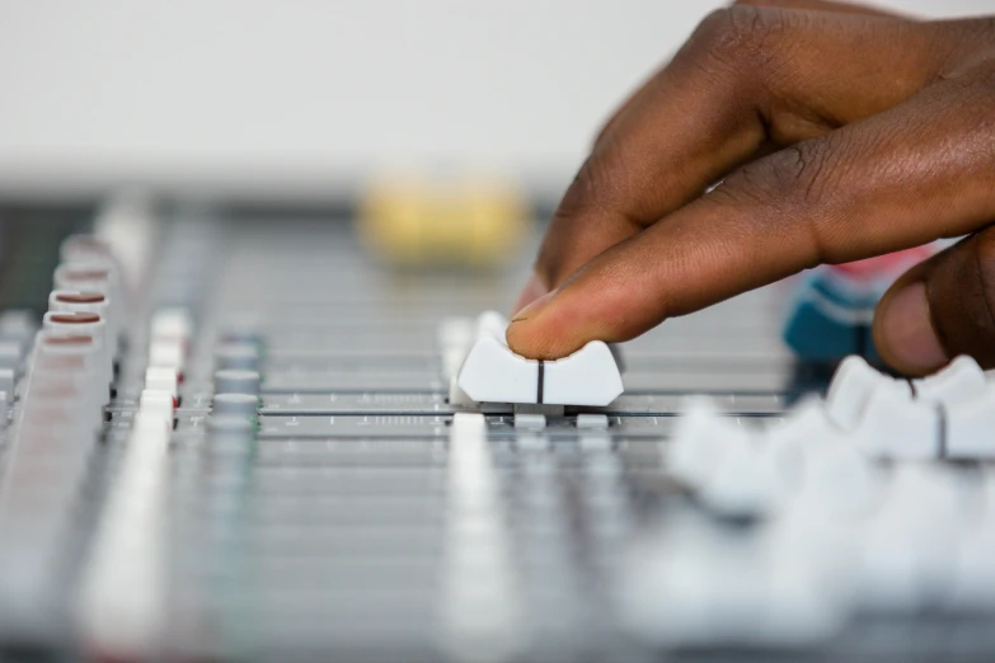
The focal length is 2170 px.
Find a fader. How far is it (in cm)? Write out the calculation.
Location: (535, 375)
Edges: (463, 362), (622, 384)
Span in pixels = sqrt((622 - 463)^2 + (384 - 362)^2) = 161 px
True span: about 2.3 cm
Depth = focal length * true span / span in pixels = 2170 * 2.3 / 161 = 31.0 cm
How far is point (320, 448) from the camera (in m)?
0.298
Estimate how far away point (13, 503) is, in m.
0.260
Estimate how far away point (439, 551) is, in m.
0.256
